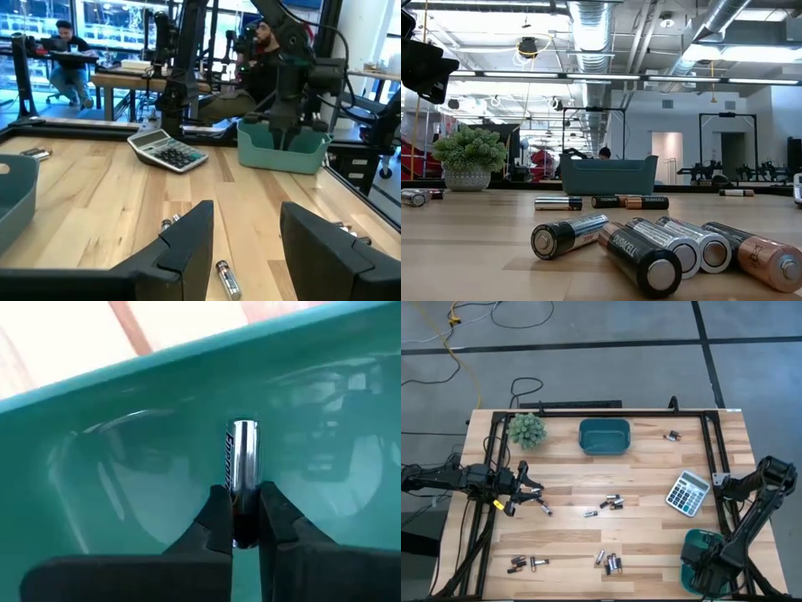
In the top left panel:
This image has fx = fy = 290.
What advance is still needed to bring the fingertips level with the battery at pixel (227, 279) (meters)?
0.154
